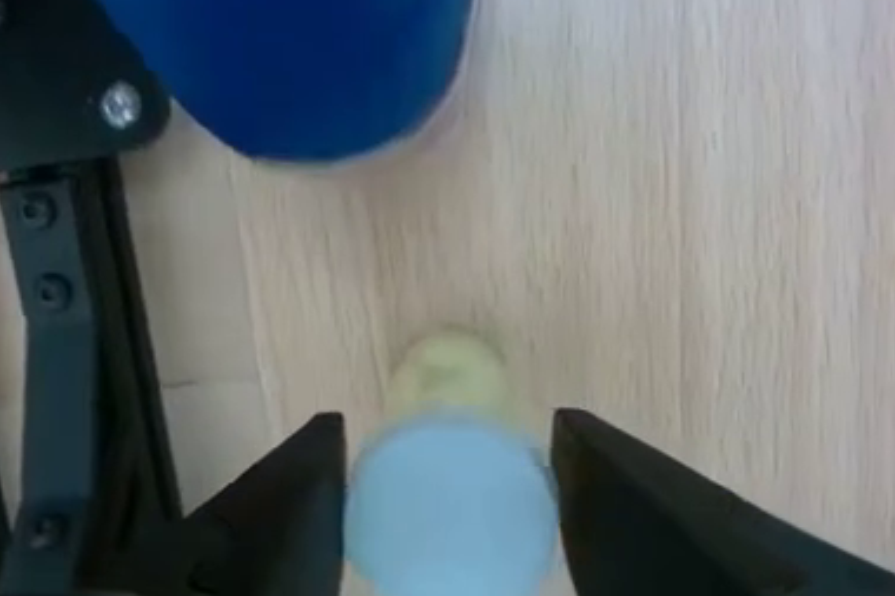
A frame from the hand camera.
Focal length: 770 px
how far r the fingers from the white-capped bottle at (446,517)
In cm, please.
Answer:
Roughly 1.5 cm.
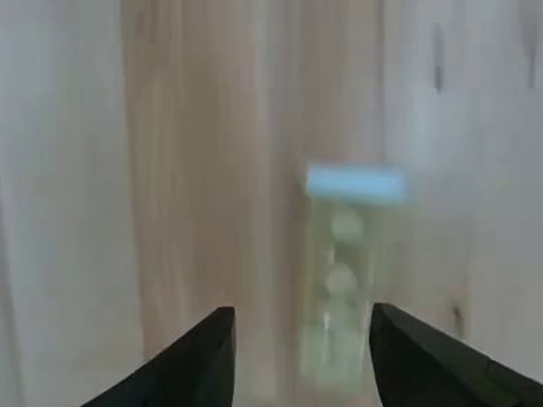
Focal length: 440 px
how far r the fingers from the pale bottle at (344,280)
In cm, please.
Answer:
Roughly 3.5 cm.
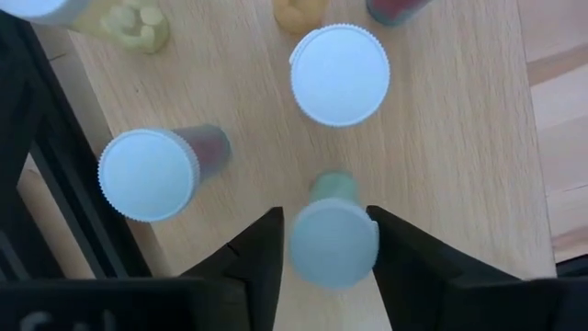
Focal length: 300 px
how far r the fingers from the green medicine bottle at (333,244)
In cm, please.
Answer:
Roughly 2.3 cm.
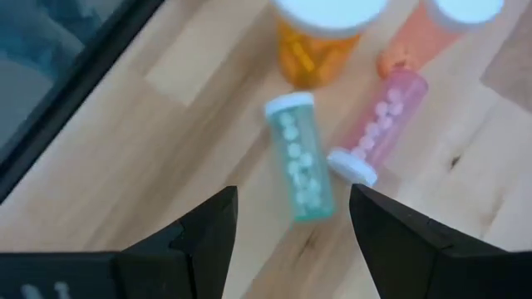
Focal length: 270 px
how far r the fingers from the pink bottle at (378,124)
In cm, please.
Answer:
Roughly 6.7 cm.
